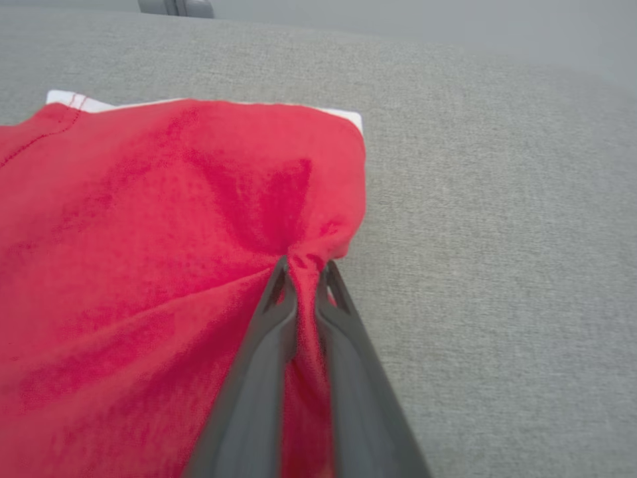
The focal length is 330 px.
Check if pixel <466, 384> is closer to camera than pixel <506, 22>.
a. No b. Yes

b.

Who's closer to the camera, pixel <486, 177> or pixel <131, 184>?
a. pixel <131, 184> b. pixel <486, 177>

a.

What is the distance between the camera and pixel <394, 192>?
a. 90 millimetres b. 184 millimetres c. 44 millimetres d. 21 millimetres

b.

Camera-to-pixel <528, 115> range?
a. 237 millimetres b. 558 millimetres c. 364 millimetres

a.

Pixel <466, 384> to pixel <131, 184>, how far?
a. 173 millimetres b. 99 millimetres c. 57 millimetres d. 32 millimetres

a.

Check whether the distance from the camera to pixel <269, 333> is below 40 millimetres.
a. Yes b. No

b.

